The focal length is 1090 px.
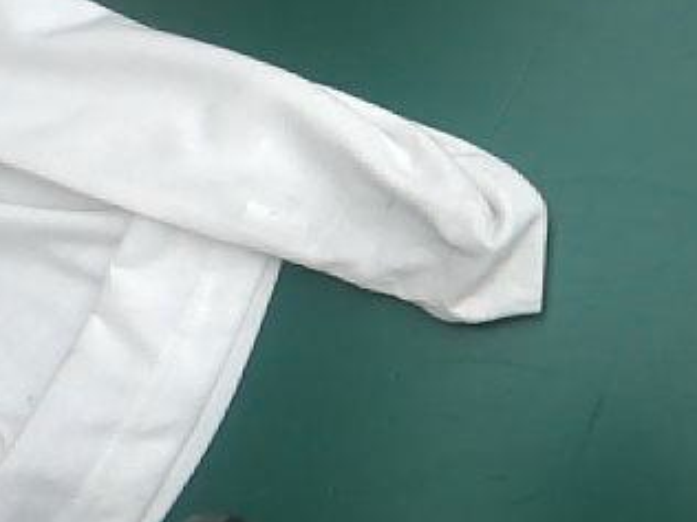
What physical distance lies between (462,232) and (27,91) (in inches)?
6.75

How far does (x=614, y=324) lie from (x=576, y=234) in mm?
32

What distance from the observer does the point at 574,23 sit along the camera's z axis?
0.363 metres

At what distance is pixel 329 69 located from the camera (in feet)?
1.255

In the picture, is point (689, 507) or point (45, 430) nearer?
point (689, 507)

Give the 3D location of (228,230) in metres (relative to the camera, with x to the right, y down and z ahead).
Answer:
(-0.039, -0.010, 0.368)

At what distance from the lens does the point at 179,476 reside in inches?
14.51

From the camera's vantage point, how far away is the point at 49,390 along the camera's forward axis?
38.4 centimetres

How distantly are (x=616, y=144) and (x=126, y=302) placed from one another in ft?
0.571

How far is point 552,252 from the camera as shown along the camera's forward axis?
0.351 meters

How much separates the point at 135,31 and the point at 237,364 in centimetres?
12.5

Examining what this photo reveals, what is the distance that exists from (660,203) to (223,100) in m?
0.151

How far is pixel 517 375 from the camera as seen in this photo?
34.6 centimetres

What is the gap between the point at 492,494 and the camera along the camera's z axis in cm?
34.2

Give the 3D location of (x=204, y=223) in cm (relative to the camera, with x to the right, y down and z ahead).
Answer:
(-4.8, -1.2, 37.4)

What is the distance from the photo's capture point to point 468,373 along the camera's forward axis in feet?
1.150

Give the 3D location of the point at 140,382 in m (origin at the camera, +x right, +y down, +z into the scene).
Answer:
(-0.070, 0.041, 0.378)

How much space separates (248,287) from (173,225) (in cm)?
3.6

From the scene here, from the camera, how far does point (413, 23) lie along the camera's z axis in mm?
378
